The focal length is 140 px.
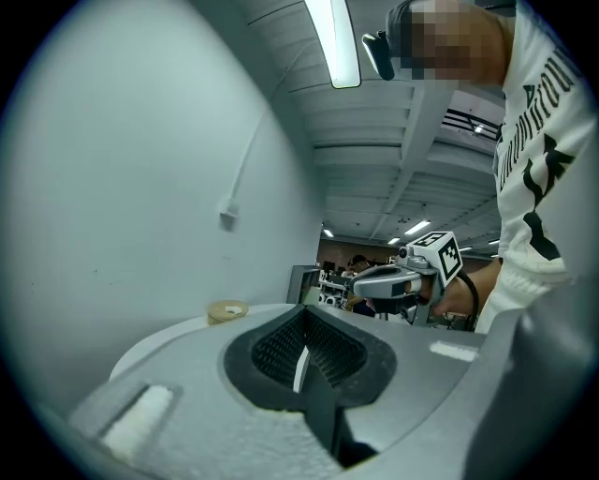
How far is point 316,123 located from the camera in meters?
1.335

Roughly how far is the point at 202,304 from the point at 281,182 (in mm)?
1049

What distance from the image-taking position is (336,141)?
1.536m

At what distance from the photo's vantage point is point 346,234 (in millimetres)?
5177

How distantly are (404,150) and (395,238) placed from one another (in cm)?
405.6

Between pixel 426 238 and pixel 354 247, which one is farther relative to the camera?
pixel 354 247

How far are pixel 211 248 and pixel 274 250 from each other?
610mm

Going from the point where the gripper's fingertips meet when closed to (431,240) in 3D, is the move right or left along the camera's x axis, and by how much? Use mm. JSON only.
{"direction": "right", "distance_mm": 216}

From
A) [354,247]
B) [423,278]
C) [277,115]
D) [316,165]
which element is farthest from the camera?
[354,247]

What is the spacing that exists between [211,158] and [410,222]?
4416 mm

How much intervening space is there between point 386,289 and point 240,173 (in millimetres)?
863

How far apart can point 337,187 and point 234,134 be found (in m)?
2.369

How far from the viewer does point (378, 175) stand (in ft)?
6.715

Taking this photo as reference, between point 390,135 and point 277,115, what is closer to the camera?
point 277,115

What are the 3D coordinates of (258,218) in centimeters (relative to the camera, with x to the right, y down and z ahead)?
(-30.2, -13.9, 96.5)

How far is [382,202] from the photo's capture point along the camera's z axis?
2.831 meters

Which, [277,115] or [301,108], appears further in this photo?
[301,108]

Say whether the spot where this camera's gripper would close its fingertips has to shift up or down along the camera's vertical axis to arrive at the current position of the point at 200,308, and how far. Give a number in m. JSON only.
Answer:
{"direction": "down", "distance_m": 0.309}

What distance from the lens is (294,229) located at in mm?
1527

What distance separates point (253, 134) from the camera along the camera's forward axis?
0.761 meters

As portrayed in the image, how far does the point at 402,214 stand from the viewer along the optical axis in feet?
10.182

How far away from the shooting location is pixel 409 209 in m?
2.832

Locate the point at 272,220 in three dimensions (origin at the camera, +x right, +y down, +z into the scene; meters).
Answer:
(-0.235, -0.146, 1.132)

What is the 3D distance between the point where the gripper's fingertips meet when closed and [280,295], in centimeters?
143.0

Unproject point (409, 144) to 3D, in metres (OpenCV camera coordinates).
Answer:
(1.069, -0.932, 1.048)

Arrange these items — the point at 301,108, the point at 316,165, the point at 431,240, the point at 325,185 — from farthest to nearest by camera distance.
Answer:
the point at 325,185
the point at 316,165
the point at 301,108
the point at 431,240

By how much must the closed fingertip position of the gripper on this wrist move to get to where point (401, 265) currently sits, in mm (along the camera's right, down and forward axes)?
(168, -6, 107)
